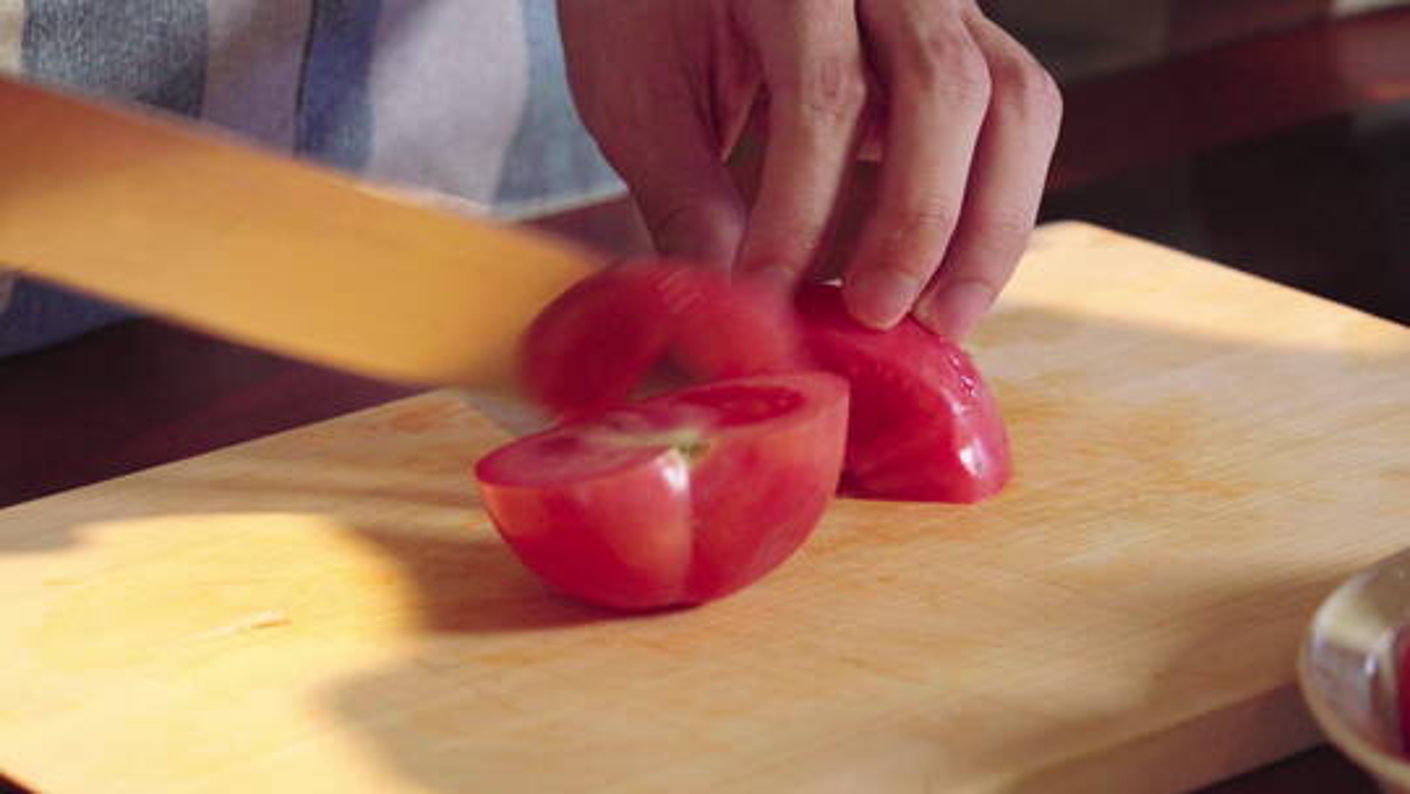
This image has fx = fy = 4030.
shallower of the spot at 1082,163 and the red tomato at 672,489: The red tomato at 672,489
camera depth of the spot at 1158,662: 78.9 centimetres
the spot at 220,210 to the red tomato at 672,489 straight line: 11.8 centimetres
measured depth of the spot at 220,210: 85.0 centimetres
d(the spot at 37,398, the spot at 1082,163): 32.5 centimetres
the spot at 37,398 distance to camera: 94.7 centimetres
